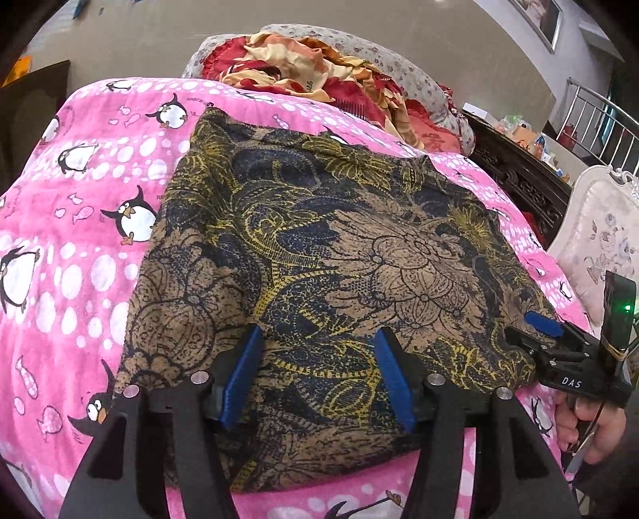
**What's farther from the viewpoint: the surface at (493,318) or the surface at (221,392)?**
That would be the surface at (493,318).

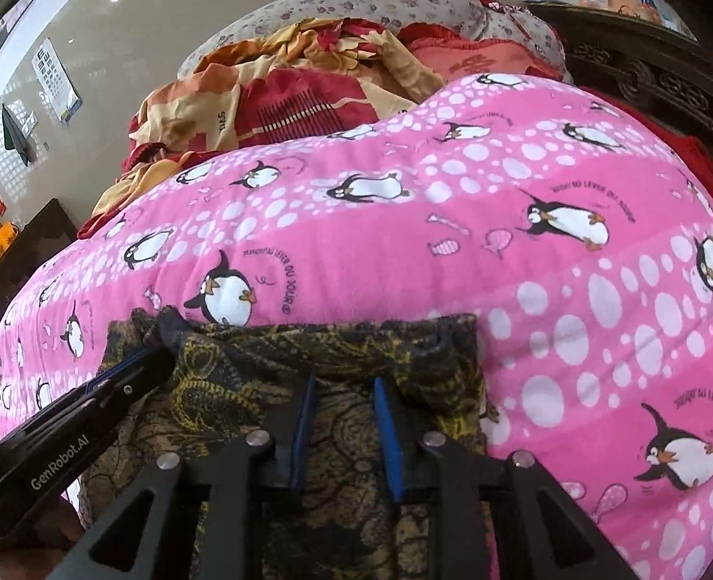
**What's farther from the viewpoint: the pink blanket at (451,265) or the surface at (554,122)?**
That would be the surface at (554,122).

